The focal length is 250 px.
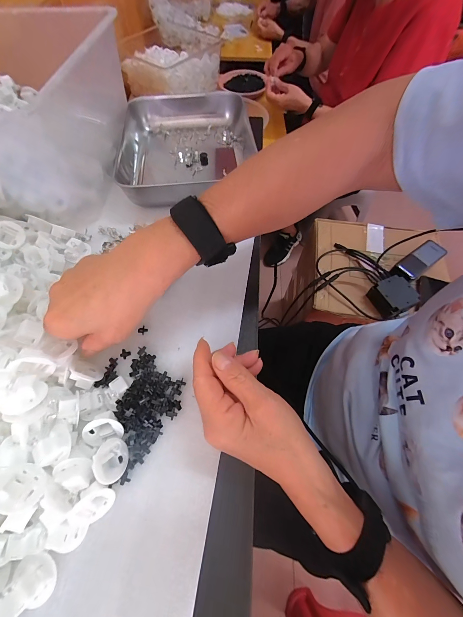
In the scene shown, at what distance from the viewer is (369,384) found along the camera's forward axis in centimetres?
31.3

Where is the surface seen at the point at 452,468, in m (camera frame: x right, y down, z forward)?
(0.168, 0.122, 0.192)

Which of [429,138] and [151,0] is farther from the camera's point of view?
[151,0]

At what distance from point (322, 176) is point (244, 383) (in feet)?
0.574

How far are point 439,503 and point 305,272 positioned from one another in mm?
655

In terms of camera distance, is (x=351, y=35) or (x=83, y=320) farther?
(x=351, y=35)

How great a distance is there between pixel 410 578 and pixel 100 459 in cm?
25.4

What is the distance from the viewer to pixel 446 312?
0.217 metres

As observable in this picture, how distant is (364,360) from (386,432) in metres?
0.090

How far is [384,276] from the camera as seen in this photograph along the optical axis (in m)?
0.613

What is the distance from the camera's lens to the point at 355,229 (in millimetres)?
726

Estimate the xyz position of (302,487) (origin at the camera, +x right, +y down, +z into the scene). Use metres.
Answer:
(0.053, 0.134, 0.189)

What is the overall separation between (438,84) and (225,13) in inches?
81.40

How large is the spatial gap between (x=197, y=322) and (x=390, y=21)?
0.988m

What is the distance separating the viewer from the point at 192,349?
279 millimetres

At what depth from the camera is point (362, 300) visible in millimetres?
625

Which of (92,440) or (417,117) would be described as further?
(92,440)

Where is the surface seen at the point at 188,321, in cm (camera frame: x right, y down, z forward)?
(-5.0, 1.5, 29.3)

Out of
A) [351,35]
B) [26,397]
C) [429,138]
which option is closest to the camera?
[429,138]

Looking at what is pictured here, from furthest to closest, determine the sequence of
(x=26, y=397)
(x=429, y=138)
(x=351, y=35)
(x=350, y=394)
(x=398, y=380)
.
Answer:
(x=351, y=35), (x=350, y=394), (x=398, y=380), (x=26, y=397), (x=429, y=138)

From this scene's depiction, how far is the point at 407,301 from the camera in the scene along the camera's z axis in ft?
1.841

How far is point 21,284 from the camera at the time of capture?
0.828ft

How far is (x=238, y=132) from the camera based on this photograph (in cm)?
47.1
